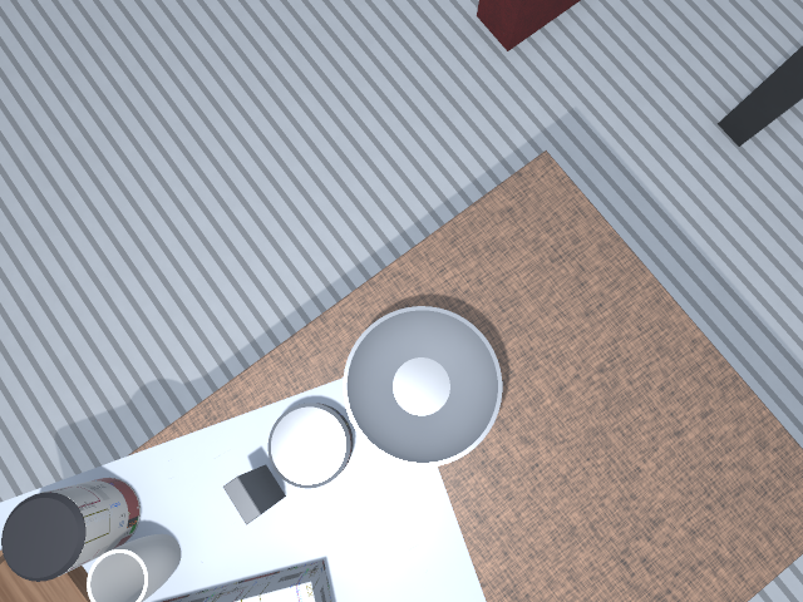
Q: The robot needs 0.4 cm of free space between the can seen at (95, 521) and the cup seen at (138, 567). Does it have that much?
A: yes
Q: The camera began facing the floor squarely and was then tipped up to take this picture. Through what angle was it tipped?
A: 10 degrees
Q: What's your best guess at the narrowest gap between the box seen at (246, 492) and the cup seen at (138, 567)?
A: 9.7 cm
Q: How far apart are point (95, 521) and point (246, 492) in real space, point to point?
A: 14.3 cm
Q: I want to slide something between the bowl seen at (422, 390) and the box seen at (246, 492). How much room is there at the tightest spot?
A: 10.5 cm
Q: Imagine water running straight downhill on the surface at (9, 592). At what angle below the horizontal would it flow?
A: 0 degrees
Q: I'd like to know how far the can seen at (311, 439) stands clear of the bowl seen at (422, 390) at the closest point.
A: 1.7 cm
